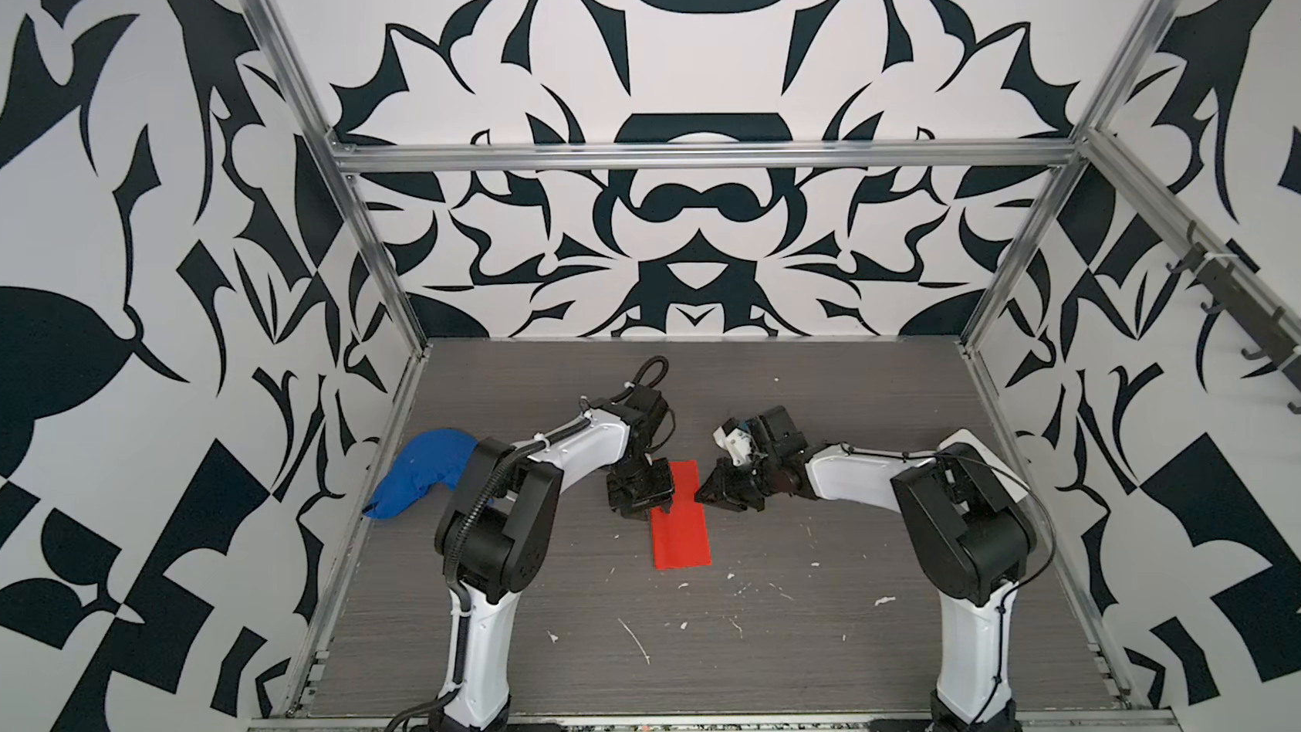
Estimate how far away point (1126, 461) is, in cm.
87.0
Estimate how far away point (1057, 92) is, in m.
0.905
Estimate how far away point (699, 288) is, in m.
1.196
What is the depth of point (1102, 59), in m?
0.874
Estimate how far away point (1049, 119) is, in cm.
94.1
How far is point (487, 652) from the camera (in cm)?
60.2
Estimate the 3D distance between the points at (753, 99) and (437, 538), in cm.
77.3
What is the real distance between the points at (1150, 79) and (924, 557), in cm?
79.4
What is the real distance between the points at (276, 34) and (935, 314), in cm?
123.0
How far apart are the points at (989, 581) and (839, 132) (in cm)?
72.5
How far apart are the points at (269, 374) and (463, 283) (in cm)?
43.1
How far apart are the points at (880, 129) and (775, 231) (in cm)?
23.8
